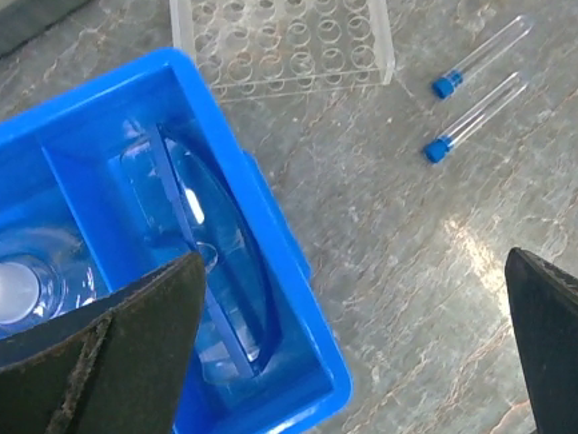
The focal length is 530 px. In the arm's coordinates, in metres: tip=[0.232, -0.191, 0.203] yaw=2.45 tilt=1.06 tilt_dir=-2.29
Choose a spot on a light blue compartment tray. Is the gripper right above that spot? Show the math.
Light blue compartment tray: at (47, 166)
Going straight down, the gripper lands at: (345, 281)
Offset right in the image ≈ -0.171 m
Offset up in the image ≈ 0.064 m
Image right, in the arm's axes = (cos(yaw), sin(yaw)) = (cos(2.45), sin(2.45)) = (-0.770, 0.638)
Image up, in the arm's axes = (-sin(yaw), cos(yaw)) = (-0.638, -0.770)
Move = offset right × image right + offset up × image up = -0.171 × (-0.770, 0.638) + 0.064 × (-0.638, -0.770) = (0.091, -0.158) m
Target = tip + move = (0.232, -0.191) + (0.091, -0.158) = (0.323, -0.349) m
Distance to move = √(0.091² + (-0.158)²) = 0.182 m
Lined up (within 0.02 m)? 0.182 ≥ 0.02, so no
